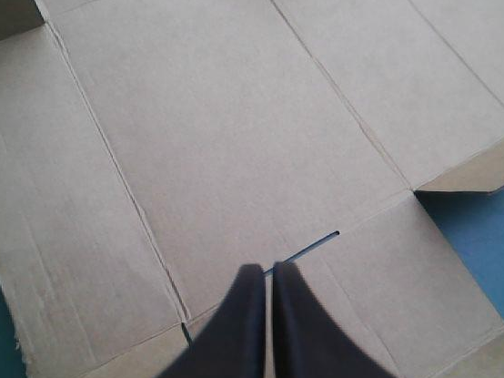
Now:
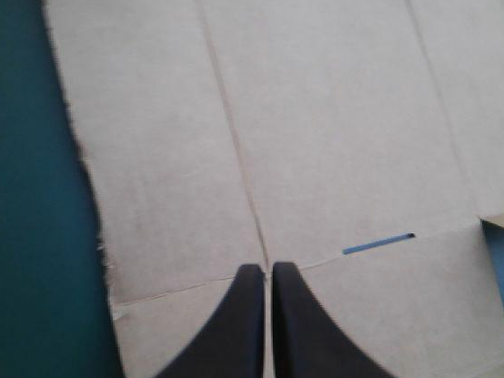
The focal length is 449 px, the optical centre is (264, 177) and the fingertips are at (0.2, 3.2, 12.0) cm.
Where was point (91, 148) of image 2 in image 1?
out of view
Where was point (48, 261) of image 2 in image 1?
out of view
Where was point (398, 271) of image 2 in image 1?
[331, 275]
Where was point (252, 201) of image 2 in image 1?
[158, 256]
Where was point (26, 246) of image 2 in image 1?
out of view
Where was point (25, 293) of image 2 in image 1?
out of view
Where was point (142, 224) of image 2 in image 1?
[52, 313]
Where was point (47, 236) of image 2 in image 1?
out of view
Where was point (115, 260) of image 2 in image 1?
[31, 355]
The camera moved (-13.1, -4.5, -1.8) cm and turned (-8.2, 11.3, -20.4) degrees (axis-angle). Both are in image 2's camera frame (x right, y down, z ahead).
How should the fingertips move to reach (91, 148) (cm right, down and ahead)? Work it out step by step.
Same point in image 1: out of view, so can't triangulate
Estimated depth: about 28.6 cm
Right of the camera = (x - centre x) * depth / focal length = (91 - 264) * 28.6 / 449 = -11.0 cm
Down from the camera = (y - centre y) * depth / focal length = (148 - 177) * 28.6 / 449 = -1.8 cm
From the fingertips = (right, down, depth) - fingertips = (-11.0, -1.8, 28.6) - (0.2, 3.2, 12.0) = (-11.2, -5.0, 16.6) cm
If I closed now, would that point be between the fingertips? no
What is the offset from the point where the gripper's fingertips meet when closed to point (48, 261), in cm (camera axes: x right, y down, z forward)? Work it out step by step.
Same point in image 1: out of view, so can't triangulate
Estimated depth: about 26.3 cm
Right of the camera: about -12.5 cm
Down from the camera: about 4.9 cm
From the fingertips = (right, down, depth) - fingertips = (-12.5, 4.9, 26.3) - (0.2, 3.2, 12.0) = (-12.7, 1.7, 14.3) cm
If I closed now, would that point be between the fingertips? no
